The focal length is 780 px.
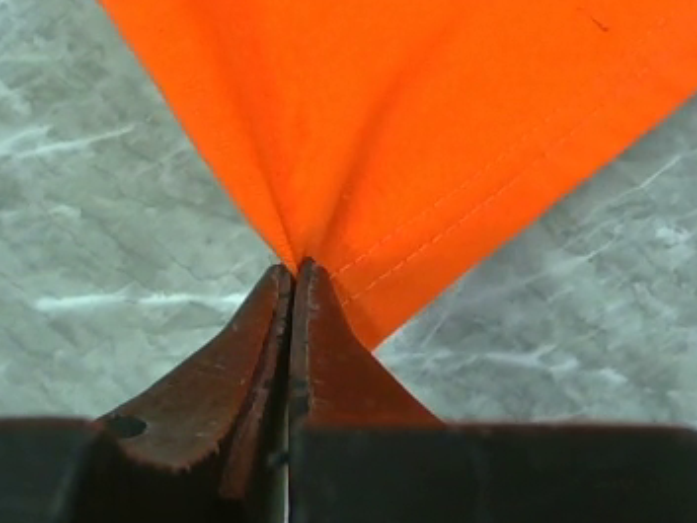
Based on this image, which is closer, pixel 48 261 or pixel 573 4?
pixel 573 4

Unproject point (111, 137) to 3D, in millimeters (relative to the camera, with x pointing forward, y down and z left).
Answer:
(201, -33, 63)

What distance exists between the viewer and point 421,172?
0.648 feet

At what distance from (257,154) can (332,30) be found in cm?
3.6

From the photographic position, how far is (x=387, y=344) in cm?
22.4

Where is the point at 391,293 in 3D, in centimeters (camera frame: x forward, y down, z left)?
(20.6, 0.8, -1.1)

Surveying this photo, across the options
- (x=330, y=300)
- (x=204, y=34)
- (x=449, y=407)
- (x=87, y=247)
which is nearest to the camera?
(x=330, y=300)

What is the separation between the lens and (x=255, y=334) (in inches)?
4.21

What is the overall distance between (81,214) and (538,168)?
121 millimetres

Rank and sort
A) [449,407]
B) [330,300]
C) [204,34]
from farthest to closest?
1. [449,407]
2. [204,34]
3. [330,300]

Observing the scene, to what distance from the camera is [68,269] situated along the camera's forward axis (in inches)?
8.34

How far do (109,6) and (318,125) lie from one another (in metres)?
0.060

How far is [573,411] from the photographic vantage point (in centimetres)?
23.5

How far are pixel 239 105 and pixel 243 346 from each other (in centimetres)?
10.3

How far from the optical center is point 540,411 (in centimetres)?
23.4

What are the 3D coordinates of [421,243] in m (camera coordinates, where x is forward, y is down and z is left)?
(0.201, -0.005, -0.019)

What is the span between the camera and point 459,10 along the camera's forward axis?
18.7 cm

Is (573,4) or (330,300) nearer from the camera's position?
(330,300)

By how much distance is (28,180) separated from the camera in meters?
0.204

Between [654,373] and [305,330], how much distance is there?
15.7cm

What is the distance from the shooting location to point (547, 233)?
0.217 m

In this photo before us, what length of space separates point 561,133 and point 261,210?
0.260ft

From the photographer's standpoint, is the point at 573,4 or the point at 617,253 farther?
the point at 617,253
